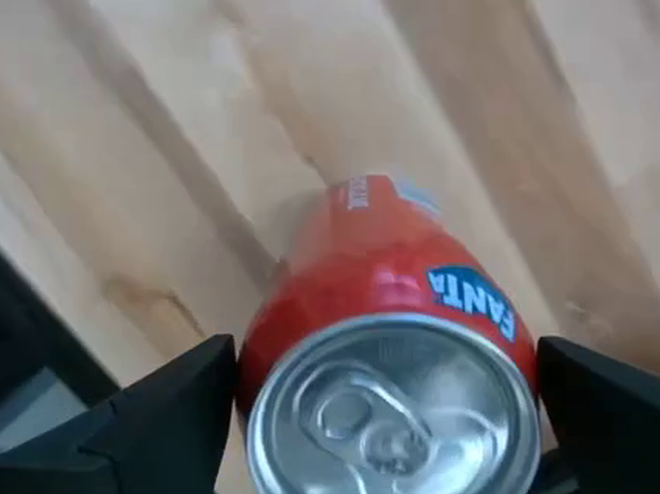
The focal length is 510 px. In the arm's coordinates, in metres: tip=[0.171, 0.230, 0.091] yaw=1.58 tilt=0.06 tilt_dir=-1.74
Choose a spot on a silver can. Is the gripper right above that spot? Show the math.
Silver can: at (395, 446)
Spot straight below the gripper: (399, 355)
Error right in the picture ≈ -0.001 m
Error up in the picture ≈ -0.006 m
Picture right, in the arm's axes = (cos(yaw), sin(yaw)) = (cos(1.58), sin(1.58)) = (-0.009, 1.000)
Picture up, in the arm's axes = (-sin(yaw), cos(yaw)) = (-1.000, -0.009)
Move = error right * picture right + error up * picture up = -0.001 * (-0.009, 1.000) + (-0.006) * (-1.000, -0.009) = (0.006, -0.001) m
New position = tip + move = (0.171, 0.230) + (0.006, -0.001) = (0.177, 0.229) m
Length of the move = sqrt(0.006^2 + (-0.001)^2) = 0.006 m
Lined up (within 0.02 m)? 0.006 < 0.02, so yes
